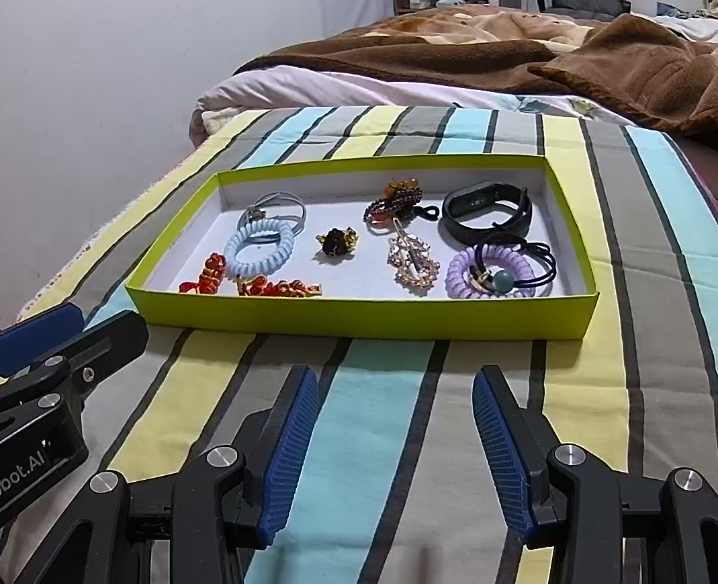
> How far away from the viewer does the dark brooch at (335, 242) sit in cm? Use a full sentence.
The camera is separated from the dark brooch at (335, 242) by 26.6 cm.
> how far apart the lime-green shallow box at (361, 318) and the dark brooch at (335, 242)
Use cm. Use a full sentence.
distance from the lime-green shallow box at (361, 318) to the dark brooch at (335, 242) is roughly 7.4 cm
> Which of the spot at (608, 164) and the rhinestone hair clip at (414, 258) is at the front, depth-wise? Use a full sentence.
Comparing how far the spot at (608, 164) and the rhinestone hair clip at (414, 258) are from the camera, the nearer is the rhinestone hair clip at (414, 258).
